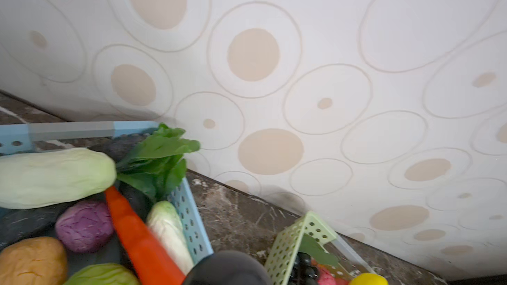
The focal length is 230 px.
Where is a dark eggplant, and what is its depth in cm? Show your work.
Pixel: (22, 225)
Edge pixels: (21, 209), (32, 236)
Size in the image = √((32 − 21)² + (236 − 209)²) = 29 px
Physical size ≈ 2.8 cm
Depth = focal length × physical size ÷ size in the image = 230 × 2.8 ÷ 29 = 22.2 cm
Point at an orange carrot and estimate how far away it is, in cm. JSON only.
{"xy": [161, 275], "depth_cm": 22.3}
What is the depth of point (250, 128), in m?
0.35
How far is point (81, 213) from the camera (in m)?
0.24
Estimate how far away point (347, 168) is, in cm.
39.1
